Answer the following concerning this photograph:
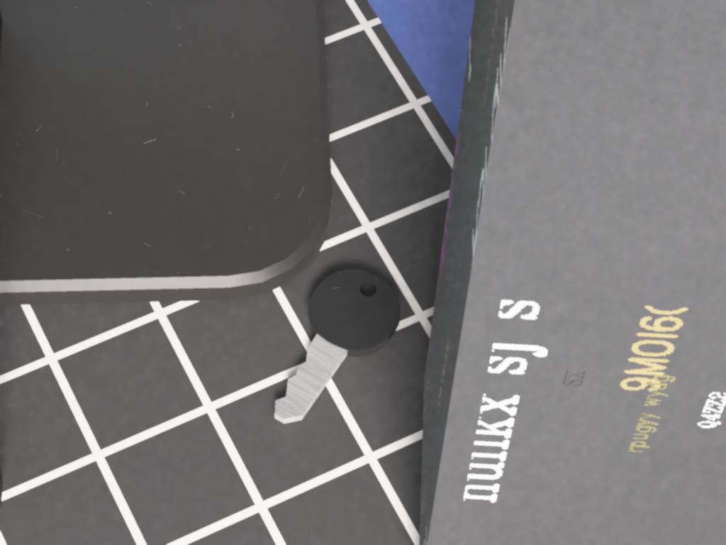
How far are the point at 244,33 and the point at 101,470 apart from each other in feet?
0.403

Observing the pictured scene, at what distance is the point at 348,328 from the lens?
471mm

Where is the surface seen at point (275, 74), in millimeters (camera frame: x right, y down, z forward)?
(-22, -50, 500)

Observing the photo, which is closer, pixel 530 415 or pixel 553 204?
pixel 553 204

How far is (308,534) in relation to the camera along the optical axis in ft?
1.468

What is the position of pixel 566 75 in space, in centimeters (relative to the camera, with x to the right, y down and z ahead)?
(2.8, -2.7, 27.0)

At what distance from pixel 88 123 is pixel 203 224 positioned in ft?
0.137

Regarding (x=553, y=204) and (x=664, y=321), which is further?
(x=664, y=321)

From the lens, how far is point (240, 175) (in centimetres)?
48.4

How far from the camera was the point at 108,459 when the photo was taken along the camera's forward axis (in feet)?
1.493

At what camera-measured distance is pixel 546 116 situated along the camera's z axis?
0.278m

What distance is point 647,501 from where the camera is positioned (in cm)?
38.7

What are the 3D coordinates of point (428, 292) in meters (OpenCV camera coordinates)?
(0.016, 0.005, 0.481)

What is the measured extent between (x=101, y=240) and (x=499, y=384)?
15.5 centimetres

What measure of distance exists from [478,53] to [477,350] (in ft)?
0.166

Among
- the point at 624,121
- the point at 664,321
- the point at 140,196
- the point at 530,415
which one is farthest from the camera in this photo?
the point at 140,196

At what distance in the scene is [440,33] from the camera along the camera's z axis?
52.2 cm

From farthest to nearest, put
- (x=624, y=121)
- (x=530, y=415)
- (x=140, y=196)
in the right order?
(x=140, y=196), (x=530, y=415), (x=624, y=121)

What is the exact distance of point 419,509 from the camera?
45.1 centimetres

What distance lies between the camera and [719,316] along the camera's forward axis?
0.324 metres

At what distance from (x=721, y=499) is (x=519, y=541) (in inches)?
1.77

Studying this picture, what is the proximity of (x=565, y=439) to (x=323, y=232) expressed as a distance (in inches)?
5.12
